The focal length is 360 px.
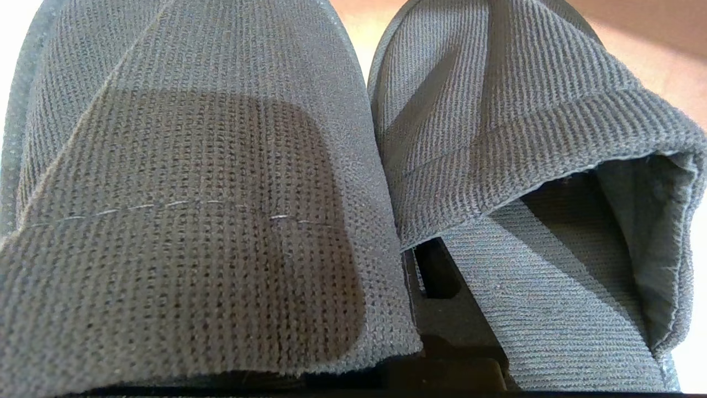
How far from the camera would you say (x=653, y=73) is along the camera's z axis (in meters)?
0.552

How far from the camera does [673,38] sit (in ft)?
1.793

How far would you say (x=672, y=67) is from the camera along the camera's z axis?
21.80 inches

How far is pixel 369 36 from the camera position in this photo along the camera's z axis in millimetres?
450
